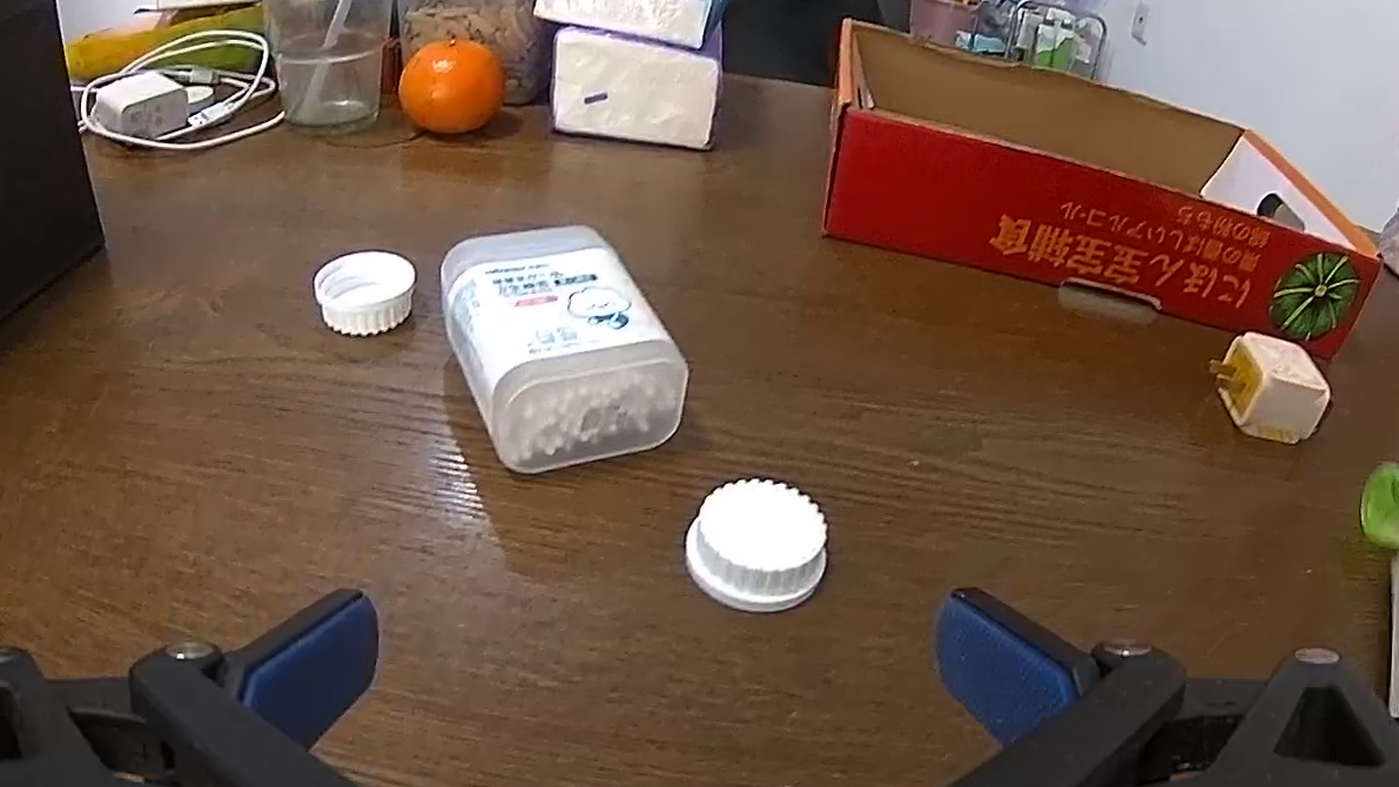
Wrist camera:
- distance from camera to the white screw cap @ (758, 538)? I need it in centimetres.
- It's about 24.1 centimetres away.
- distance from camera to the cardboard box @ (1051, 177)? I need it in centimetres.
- It's about 38.6 centimetres away.
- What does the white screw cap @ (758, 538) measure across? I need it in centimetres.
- Something like 3.9 centimetres.
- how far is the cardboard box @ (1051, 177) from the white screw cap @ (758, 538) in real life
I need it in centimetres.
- Around 25.9 centimetres, point to point.
